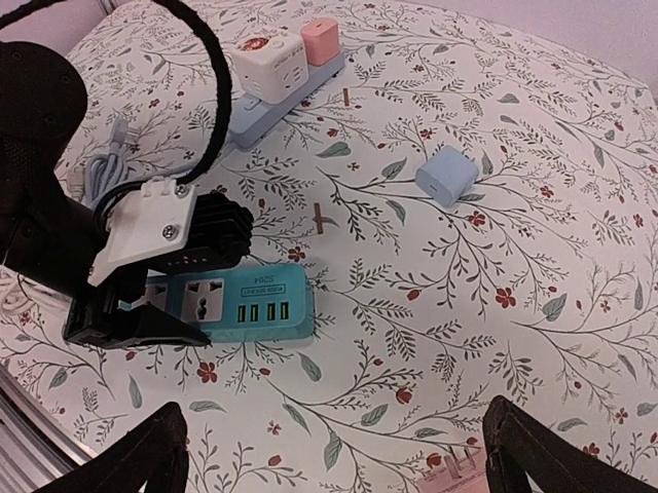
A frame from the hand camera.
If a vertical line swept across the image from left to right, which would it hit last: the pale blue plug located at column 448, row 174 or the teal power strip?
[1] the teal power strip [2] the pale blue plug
[2] the pale blue plug
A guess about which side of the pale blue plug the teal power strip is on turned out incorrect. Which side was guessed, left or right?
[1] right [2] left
[1] right
